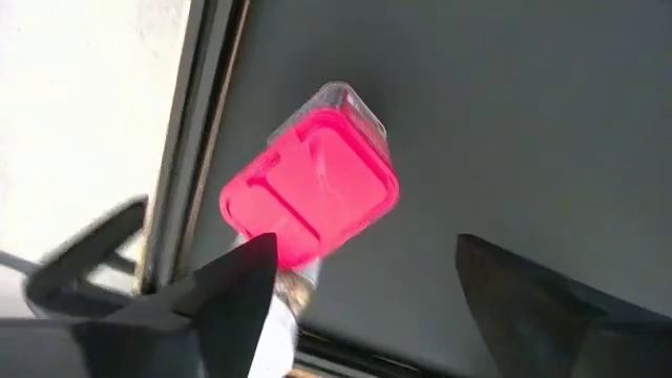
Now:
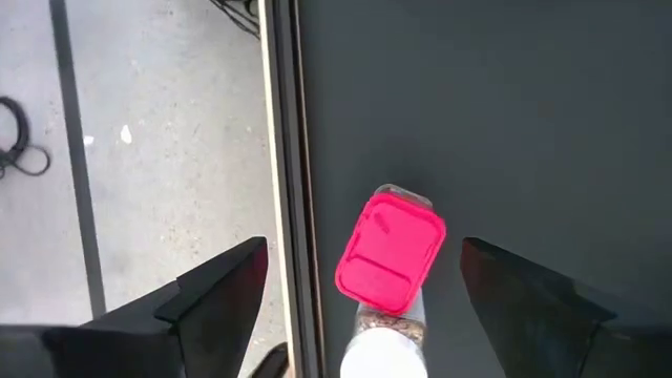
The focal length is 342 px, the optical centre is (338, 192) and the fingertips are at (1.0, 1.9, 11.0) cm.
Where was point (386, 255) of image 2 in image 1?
[305, 200]
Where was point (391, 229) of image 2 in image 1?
[325, 169]
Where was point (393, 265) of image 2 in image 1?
[308, 215]
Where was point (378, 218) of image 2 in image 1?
[314, 148]
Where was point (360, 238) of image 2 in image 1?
[278, 163]
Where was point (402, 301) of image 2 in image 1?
[301, 257]
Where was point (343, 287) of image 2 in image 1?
[229, 213]
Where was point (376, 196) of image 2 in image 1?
[322, 108]
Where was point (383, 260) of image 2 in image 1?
[298, 204]
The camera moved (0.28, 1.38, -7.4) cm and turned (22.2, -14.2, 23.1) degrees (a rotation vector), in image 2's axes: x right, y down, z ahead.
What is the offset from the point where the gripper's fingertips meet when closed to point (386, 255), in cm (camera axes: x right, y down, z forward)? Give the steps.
Match in image 1: (305, 200)
Lens distortion: small
Without the rotation = (305, 200) rotated by (-22.2, 14.2, -23.1) degrees = (425, 334)
Disparity in y = 334 − 255 = 79 px
Pixels from centre = 334 − 192 = 142 px
Depth = (focal length × move down − pixels from centre × move ahead) / disparity = (342 × 1.38 − 142 × (-7.4)) / 79 = (471.96 − (-1050.8)) / 79 = 1522.76 / 79 = 19.3 cm
Right of the camera = (x − centre x) × depth / focal length = (386 − 338) × 19.3 / 342 = 2.7 cm
Down from the camera = (y − centre y) × depth / focal length = (255 − 192) × 19.3 / 342 = 3.6 cm
From the fingertips = (right, down, depth) − fingertips = (2.7, 3.6, 19.3) − (1.0, 1.9, 11.0) = (1.7, 1.7, 8.3) cm
Between the fingers? no
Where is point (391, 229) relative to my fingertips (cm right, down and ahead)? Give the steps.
Match in image 1: (325, 169)
Lens distortion: small
Without the rotation = (325, 169) rotated by (-22.2, 14.2, -23.1) degrees = (431, 293)
Disparity in y = 293 − 229 = 64 px
Pixels from centre = 293 − 192 = 101 px
Depth = (focal length × move down − pixels from centre × move ahead) / disparity = (342 × 1.38 − 101 × (-7.4)) / 64 = (471.96 − (-747.4)) / 64 = 1219.36 / 64 = 19.1 cm
Right of the camera = (x − centre x) × depth / focal length = (391 − 338) × 19.1 / 342 = 3.0 cm
Down from the camera = (y − centre y) × depth / focal length = (229 − 192) × 19.1 / 342 = 2.1 cm
From the fingertips = (right, down, depth) − fingertips = (3.0, 2.1, 19.1) − (1.0, 1.9, 11.0) = (2.0, 0.2, 8.1) cm
Between the fingers? no
